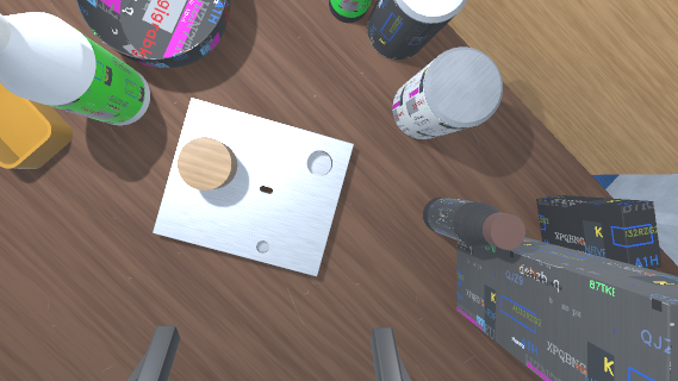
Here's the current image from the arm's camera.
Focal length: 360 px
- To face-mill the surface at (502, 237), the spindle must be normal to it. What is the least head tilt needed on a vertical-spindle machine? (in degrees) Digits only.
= 0
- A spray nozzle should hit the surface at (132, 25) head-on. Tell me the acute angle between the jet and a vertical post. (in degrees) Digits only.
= 0
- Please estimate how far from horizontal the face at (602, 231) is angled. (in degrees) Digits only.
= 90
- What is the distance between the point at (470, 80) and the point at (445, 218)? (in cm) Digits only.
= 13.9
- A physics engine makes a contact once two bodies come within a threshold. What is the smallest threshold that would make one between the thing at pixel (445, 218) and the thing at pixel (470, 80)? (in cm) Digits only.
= 7.2
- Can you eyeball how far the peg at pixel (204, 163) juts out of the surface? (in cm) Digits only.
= 4.1
